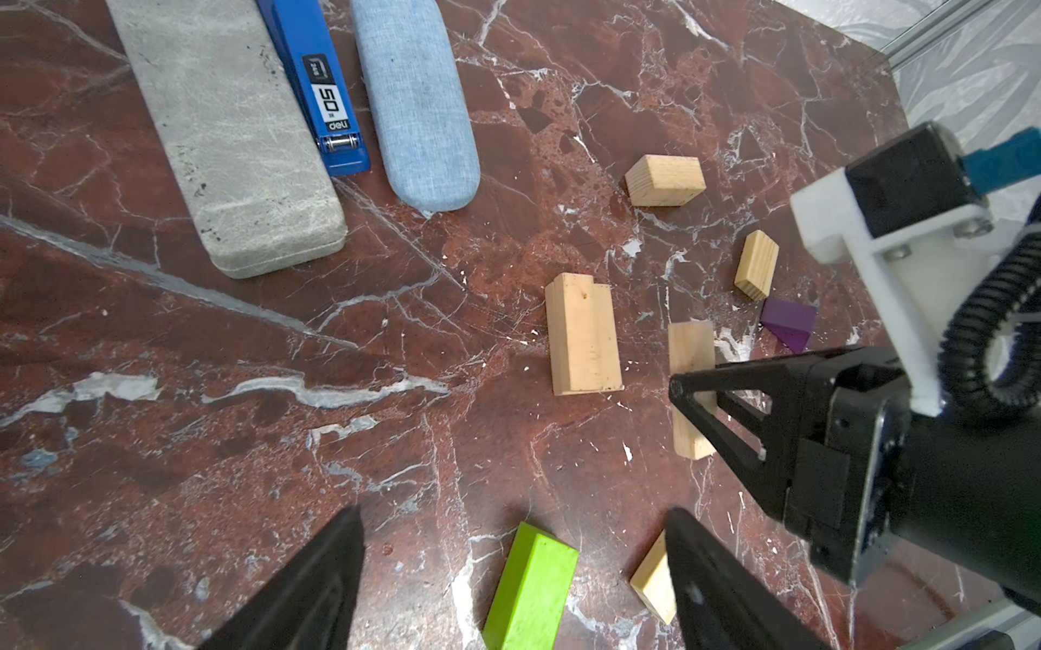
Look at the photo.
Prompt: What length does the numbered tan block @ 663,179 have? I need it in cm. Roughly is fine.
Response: ~7 cm.

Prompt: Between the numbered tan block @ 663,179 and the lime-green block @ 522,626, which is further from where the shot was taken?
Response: The numbered tan block.

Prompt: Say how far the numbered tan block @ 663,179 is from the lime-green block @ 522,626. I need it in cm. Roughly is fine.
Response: ~31 cm.

